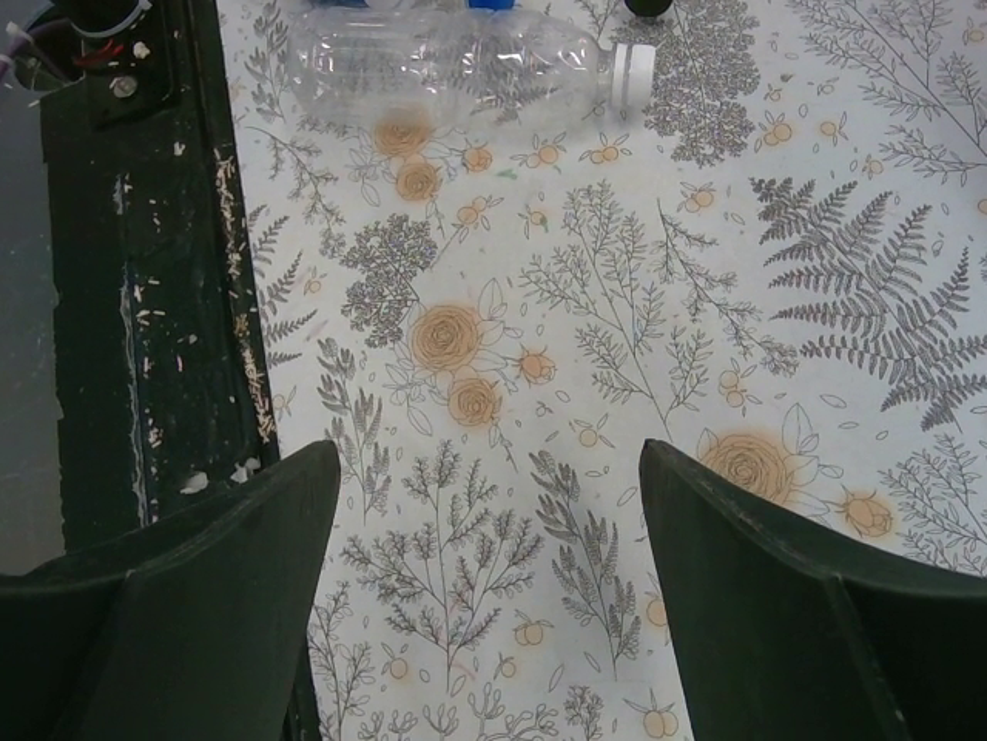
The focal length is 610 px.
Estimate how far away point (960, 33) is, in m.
0.337
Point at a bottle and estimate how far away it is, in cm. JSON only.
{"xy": [471, 68], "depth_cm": 39.1}
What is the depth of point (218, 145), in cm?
42.0
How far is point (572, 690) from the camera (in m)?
0.280
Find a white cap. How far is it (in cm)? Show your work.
Position in the image: (633, 57)
Edges: (613, 77), (650, 80)
Apparent span = √((650 − 613)² + (80 − 77)²) = 37 px
Actual span ≈ 1.9 cm
Distance from the camera = focal length × actual span / apparent span = 610 × 1.9 / 37 = 31.3 cm
